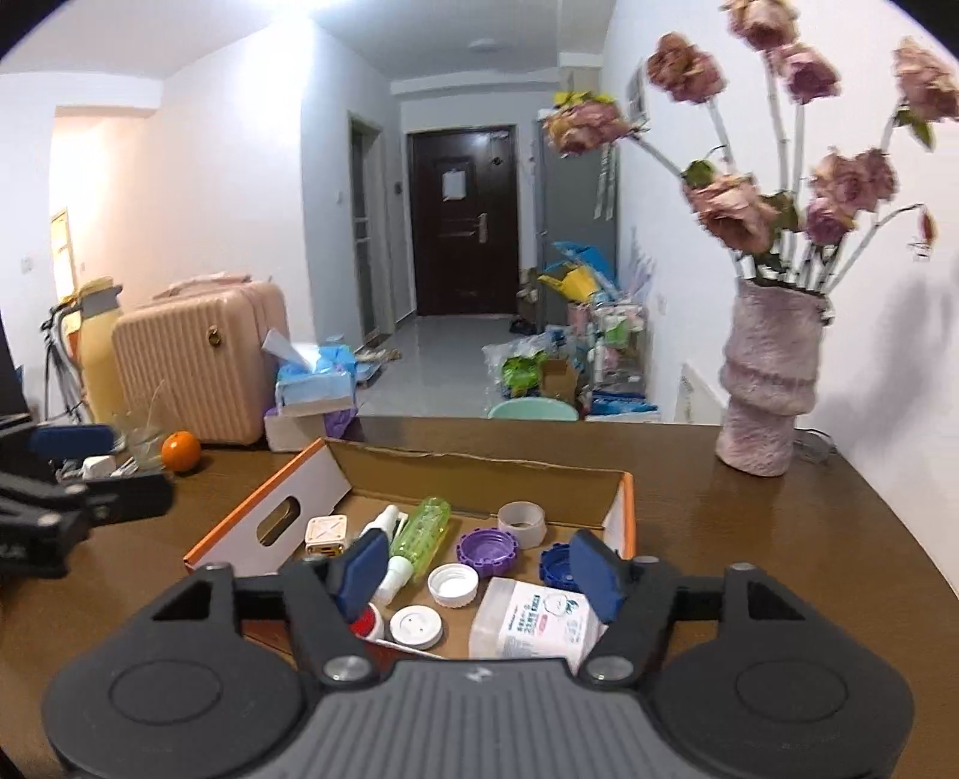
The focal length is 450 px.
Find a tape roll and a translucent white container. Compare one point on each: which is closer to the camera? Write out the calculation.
Tape roll: at (521, 518), depth ≈ 42.8 cm
Translucent white container: at (521, 620), depth ≈ 28.1 cm
Depths: 28.1 < 42.8
Answer: translucent white container
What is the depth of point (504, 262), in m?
4.493
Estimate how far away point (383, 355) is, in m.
3.509
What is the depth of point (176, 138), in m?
2.139
